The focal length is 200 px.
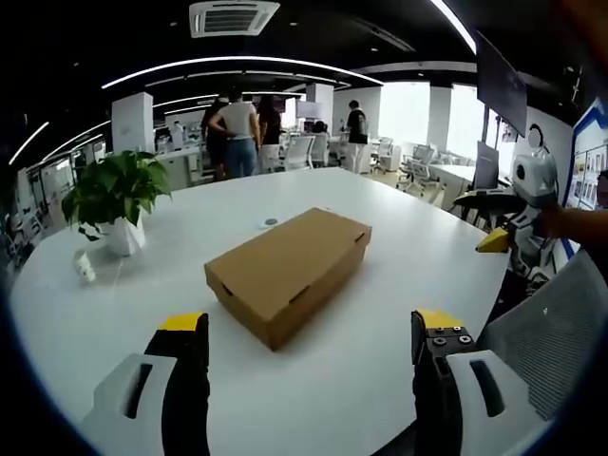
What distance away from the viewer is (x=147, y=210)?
16.42 inches

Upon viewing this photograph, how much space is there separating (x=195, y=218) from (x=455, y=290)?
2.640 feet

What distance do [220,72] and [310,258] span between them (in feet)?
19.00

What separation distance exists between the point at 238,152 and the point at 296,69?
4460 mm

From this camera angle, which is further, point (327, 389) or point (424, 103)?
point (424, 103)

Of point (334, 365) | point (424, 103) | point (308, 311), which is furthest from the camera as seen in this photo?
point (424, 103)

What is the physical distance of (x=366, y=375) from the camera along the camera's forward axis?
0.727ft

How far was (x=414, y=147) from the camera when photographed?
13.306 feet

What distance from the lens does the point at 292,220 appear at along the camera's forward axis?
42.9 centimetres

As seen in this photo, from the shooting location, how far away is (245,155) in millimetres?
2224

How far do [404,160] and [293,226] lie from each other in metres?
4.64

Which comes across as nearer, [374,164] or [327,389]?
[327,389]

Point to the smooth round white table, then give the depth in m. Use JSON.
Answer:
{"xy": [361, 380], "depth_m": 0.215}

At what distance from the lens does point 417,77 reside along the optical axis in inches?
146.36

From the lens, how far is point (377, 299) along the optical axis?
0.35m

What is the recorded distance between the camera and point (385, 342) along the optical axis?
0.27 meters

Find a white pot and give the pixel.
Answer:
[123,237]

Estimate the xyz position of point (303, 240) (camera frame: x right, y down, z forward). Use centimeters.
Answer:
(-1.4, 2.6, 36.2)

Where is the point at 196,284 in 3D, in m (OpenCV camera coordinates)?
(-0.244, 0.124, 0.364)
